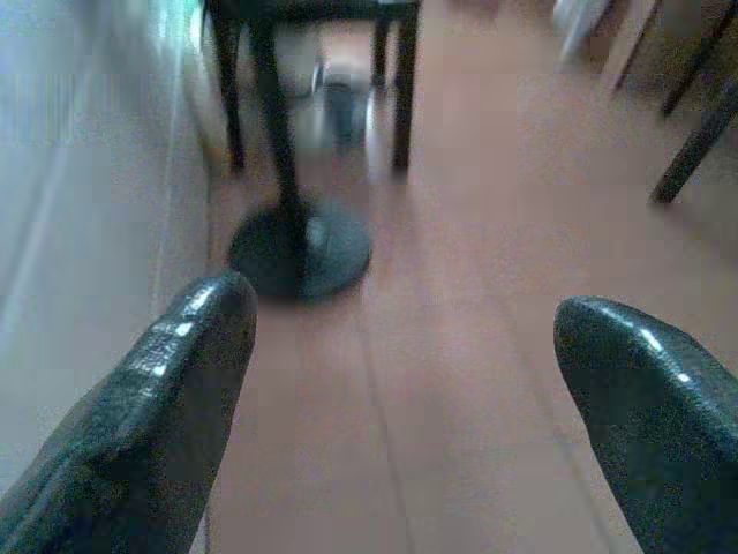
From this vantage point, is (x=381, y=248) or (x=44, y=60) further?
(x=381, y=248)

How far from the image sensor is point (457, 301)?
87.3 cm

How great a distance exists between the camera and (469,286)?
2.926 feet

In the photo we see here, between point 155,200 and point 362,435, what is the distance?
45.8 cm

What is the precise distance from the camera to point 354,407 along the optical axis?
0.76 meters

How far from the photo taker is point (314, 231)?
2.967 ft

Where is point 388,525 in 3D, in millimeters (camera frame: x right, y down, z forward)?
(22, 352, 664)

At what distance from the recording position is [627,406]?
0.250 feet

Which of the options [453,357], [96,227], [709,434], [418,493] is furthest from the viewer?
[453,357]

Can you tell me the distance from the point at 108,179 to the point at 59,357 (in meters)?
0.20

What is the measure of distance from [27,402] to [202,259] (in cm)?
56.3

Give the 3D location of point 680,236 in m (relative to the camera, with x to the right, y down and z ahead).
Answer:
(0.652, -0.087, 0.990)

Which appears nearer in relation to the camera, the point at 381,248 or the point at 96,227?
the point at 96,227

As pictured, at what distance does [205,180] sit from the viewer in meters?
0.97

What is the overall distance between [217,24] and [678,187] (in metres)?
0.98

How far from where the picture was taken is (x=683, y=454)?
0.06 metres

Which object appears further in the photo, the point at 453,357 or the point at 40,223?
the point at 453,357

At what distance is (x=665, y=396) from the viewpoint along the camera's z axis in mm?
68

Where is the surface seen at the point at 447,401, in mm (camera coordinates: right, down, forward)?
(124, 205, 777)

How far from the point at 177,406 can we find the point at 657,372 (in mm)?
70

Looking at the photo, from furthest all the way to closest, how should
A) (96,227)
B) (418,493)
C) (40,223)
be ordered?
(418,493)
(96,227)
(40,223)

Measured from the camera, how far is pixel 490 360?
816 mm
